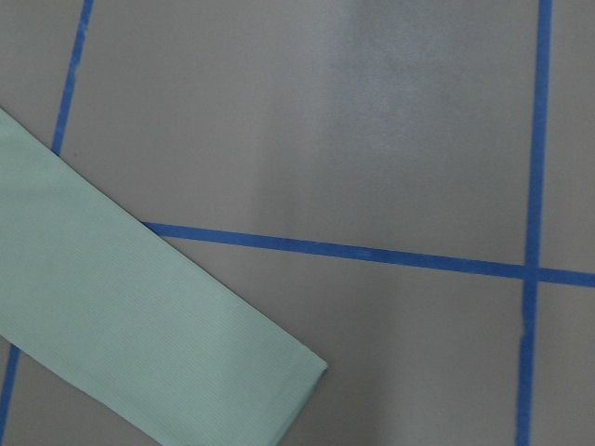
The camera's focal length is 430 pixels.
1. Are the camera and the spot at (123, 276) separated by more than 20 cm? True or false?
true
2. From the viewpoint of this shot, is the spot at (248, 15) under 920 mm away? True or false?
true
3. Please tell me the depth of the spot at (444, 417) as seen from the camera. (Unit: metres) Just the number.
0.306
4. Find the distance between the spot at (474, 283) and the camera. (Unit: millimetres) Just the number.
316
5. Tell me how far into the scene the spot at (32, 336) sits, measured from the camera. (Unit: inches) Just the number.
14.3
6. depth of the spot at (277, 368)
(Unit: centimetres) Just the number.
32.7
